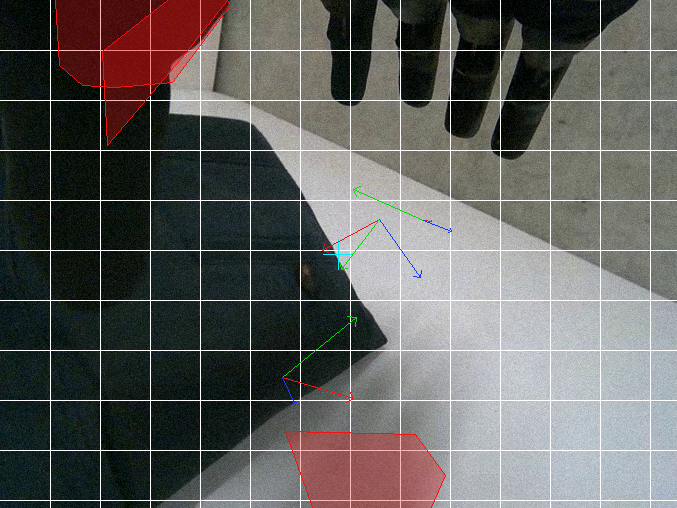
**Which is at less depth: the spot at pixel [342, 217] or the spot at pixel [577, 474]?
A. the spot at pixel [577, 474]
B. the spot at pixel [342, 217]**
A.

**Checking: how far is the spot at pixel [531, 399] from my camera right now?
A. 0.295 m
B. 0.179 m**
A.

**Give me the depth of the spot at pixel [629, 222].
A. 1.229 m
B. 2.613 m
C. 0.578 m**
C.

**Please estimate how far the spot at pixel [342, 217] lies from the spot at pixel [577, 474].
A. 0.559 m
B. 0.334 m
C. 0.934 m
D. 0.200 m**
B.

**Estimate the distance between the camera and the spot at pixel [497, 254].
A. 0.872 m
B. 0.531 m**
B.

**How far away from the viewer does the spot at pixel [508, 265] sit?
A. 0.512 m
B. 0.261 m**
A.

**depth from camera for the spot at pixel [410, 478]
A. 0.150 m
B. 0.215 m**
B.

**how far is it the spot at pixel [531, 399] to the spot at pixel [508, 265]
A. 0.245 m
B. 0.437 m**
A.

